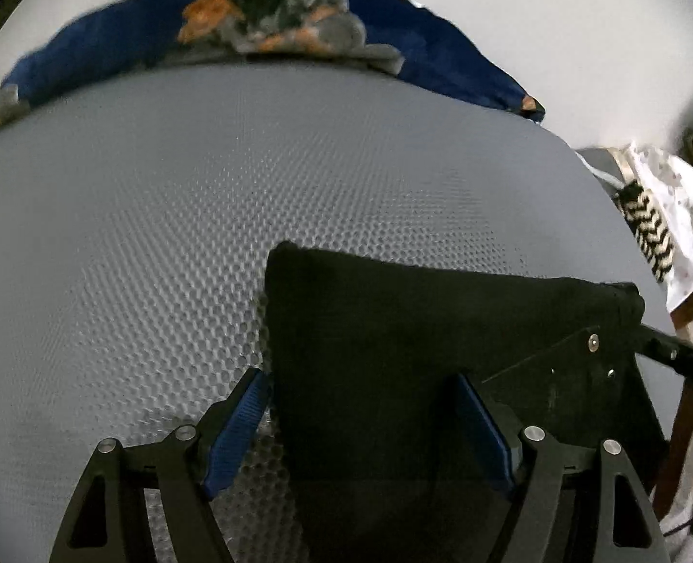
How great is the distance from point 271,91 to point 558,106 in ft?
2.24

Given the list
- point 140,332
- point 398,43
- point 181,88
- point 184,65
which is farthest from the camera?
point 398,43

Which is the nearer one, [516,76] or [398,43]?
[398,43]

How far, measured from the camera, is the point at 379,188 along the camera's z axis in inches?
8.07

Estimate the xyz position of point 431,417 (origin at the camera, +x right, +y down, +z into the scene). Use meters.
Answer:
(0.037, 0.059, 0.117)

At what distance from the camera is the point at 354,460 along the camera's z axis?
0.355ft

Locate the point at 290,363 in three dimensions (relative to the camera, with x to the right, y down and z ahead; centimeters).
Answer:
(-2.4, 3.5, 12.3)

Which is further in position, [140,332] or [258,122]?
[258,122]

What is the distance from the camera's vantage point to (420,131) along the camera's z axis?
0.886 ft

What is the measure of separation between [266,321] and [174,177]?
121mm

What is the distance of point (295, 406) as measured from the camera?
0.380 feet

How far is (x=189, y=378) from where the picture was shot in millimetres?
114

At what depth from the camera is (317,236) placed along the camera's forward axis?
0.556 feet

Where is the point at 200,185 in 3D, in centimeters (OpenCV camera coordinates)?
(-9.4, -6.2, 16.8)

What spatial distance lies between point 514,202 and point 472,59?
0.29m

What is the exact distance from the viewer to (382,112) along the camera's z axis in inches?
10.64

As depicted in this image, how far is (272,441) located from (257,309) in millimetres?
62

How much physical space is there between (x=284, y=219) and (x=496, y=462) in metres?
0.16

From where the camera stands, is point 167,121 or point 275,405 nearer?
point 275,405

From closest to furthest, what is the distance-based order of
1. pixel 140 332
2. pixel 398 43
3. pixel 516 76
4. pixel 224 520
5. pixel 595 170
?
pixel 224 520
pixel 140 332
pixel 398 43
pixel 516 76
pixel 595 170

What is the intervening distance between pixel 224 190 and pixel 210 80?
0.610 ft

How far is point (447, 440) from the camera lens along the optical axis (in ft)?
0.37

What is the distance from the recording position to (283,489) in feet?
0.33
